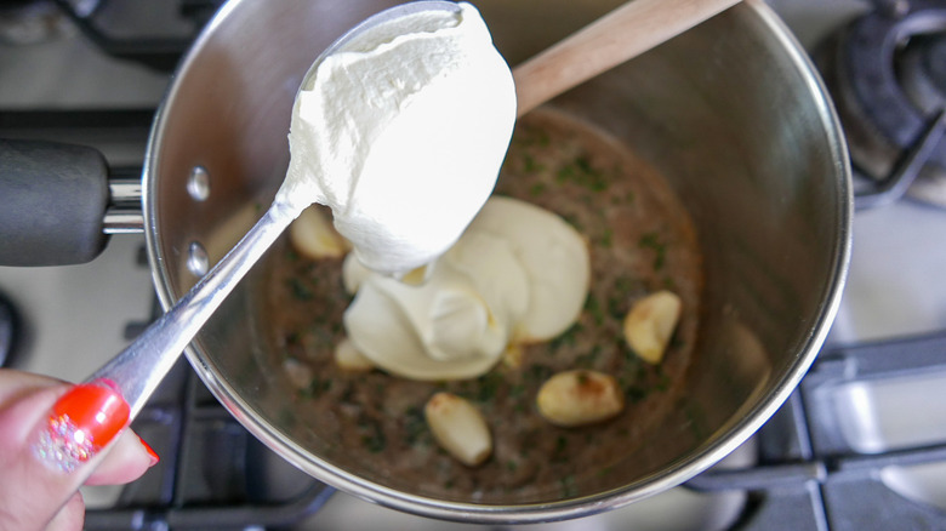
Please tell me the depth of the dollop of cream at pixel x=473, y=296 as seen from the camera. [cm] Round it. 28 cm
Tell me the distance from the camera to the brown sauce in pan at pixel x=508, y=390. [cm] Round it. 29 cm
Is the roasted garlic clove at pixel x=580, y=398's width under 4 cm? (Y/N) Y
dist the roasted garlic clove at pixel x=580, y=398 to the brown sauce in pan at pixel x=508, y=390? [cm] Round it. 3 cm
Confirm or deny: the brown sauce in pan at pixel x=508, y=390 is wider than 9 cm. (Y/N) Y
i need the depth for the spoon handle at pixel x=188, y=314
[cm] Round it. 18 cm
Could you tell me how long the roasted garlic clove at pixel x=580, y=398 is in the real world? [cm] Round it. 3 cm
